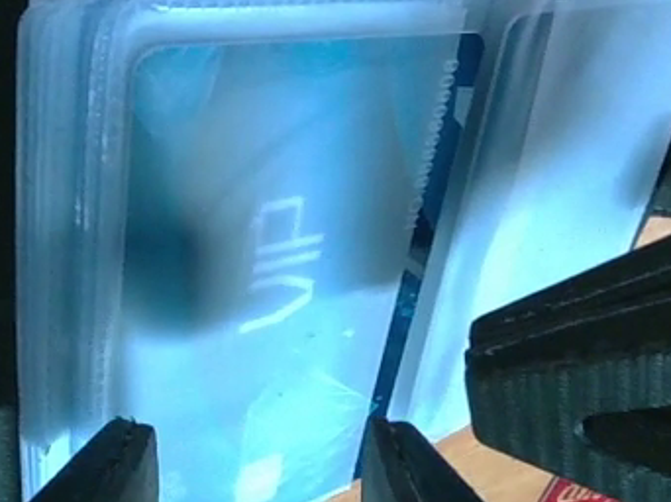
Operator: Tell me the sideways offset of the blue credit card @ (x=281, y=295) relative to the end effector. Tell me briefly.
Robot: Best guess: 3 millimeters right.
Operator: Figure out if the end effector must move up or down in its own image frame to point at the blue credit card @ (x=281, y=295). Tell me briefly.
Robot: Up.
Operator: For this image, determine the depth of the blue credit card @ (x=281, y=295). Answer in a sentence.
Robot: The camera is 109 millimeters from the blue credit card @ (x=281, y=295).
